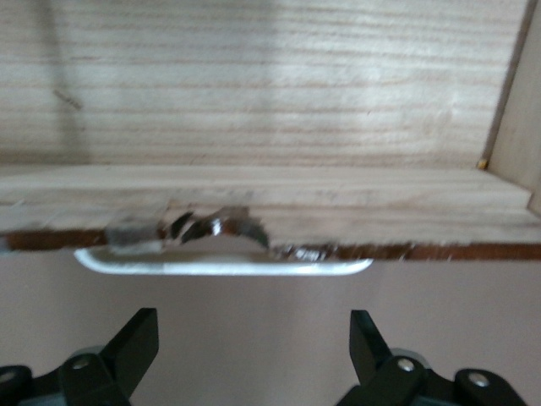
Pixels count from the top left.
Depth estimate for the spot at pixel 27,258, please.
Roughly 32.6 cm
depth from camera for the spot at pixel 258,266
Roughly 17.8 cm
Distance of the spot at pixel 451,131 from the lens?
Roughly 18.4 cm
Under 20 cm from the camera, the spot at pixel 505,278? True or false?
False
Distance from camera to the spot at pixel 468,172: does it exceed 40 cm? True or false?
False
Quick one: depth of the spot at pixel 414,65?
Roughly 17.2 cm
